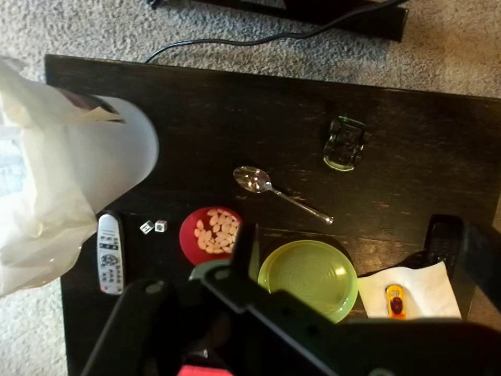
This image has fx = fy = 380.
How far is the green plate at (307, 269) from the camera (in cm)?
73.2
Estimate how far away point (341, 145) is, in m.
0.656
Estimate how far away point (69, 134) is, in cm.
40.6
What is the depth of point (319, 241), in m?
0.707
